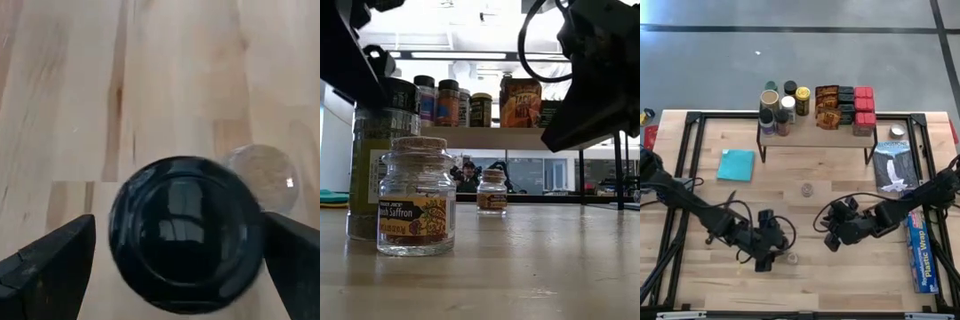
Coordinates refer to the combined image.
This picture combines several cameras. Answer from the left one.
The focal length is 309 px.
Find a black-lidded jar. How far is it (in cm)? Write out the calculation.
Location: (186, 233)
Edge pixels: (186, 156), (186, 313)
Size in the image = 313 - 156 = 157 px
Physical size ≈ 4.5 cm
Distance from the camera = focal length × physical size / size in the image = 309 × 4.5 / 157 = 8.9 cm
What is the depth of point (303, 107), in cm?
22.0
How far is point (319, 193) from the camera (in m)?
0.20
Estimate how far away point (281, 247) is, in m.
0.09
